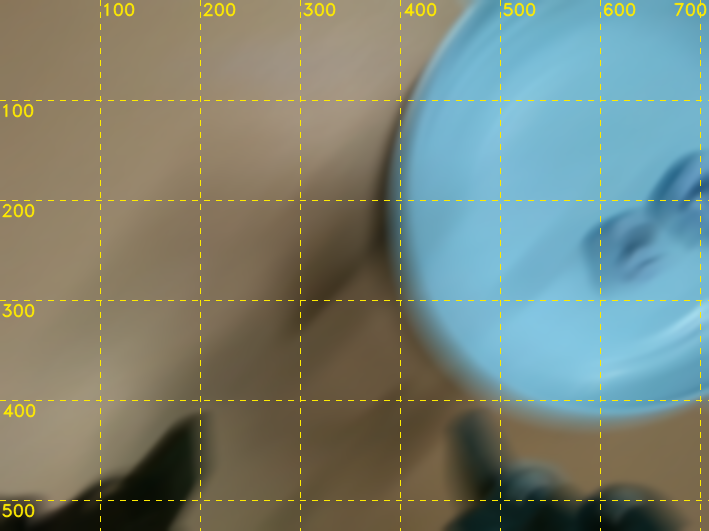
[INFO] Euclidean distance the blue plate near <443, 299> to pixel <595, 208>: 3 inches
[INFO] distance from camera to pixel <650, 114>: 7 inches
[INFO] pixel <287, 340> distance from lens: 8 inches
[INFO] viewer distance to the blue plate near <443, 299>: 7 inches
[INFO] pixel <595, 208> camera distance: 7 inches
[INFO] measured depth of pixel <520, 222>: 7 inches
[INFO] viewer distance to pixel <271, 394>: 8 inches
